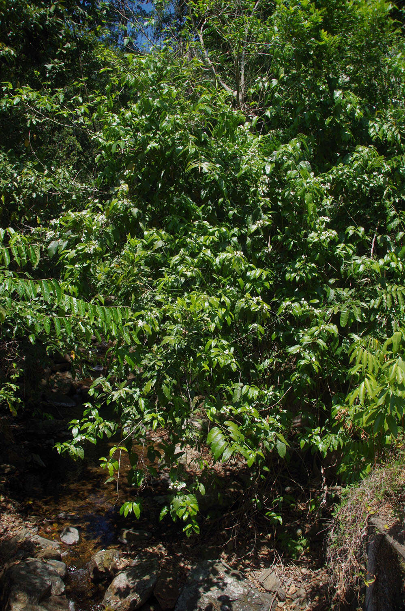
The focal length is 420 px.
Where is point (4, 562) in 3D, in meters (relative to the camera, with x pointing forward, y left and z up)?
(3.81, 1.82, -2.36)

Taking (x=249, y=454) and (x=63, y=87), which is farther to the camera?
(x=63, y=87)

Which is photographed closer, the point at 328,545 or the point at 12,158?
the point at 328,545

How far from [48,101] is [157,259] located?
83.3 inches

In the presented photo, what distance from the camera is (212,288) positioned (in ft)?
9.36

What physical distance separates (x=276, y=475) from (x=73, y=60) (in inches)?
243

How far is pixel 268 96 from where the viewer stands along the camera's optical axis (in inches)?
144

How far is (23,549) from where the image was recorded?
13.1ft

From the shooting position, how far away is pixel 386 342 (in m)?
2.10

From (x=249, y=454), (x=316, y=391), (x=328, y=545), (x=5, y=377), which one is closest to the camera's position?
(x=249, y=454)

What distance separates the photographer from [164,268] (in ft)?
9.78

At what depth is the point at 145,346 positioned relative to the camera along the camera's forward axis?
2865 mm

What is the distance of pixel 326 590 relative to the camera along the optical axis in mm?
3043

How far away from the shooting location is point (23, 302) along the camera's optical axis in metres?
2.81

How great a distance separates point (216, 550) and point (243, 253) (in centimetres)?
281

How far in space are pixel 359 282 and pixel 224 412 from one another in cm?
146

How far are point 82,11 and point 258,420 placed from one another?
622cm

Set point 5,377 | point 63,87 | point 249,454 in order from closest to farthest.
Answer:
1. point 249,454
2. point 5,377
3. point 63,87

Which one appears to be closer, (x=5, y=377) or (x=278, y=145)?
(x=278, y=145)

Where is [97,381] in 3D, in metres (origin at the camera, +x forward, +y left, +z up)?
(2.68, 0.68, -0.49)

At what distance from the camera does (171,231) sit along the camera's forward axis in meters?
3.35

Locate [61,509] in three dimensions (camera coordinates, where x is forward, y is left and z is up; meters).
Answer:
(4.75, 1.62, -2.33)

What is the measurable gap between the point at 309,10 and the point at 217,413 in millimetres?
3303
